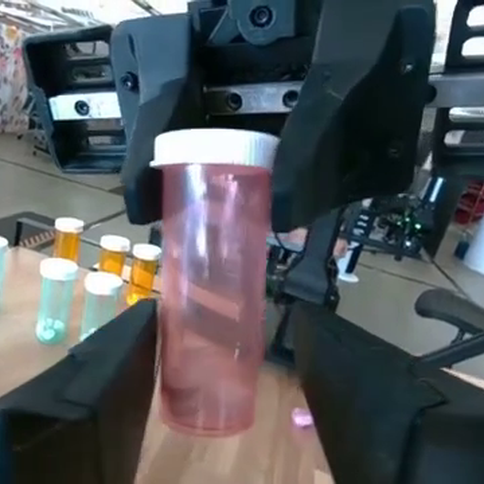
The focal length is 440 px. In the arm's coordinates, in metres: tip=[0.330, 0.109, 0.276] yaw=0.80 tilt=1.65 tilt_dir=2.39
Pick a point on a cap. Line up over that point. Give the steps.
Cap: pixel (215, 148)
Spot straight below the gripper: (233, 321)
Error right in the picture: about -0.014 m
Error up in the picture: about -0.004 m
Picture right, in the arm's axes = (cos(yaw), sin(yaw)) = (cos(0.80), sin(0.80)) = (0.697, 0.717)
Picture up, in the arm's axes = (-sin(yaw), cos(yaw)) = (-0.717, 0.697)
Move = error right * picture right + error up * picture up = -0.014 * (0.697, 0.717) + (-0.004) * (-0.717, 0.697) = (-0.007, -0.013) m
Target = tip + move = (0.330, 0.109) + (-0.007, -0.013) = (0.323, 0.096) m
Length of the move = sqrt((-0.007)^2 + (-0.013)^2) = 0.015 m
Already lined up (within 0.02 m)? 0.015 < 0.02, so yes
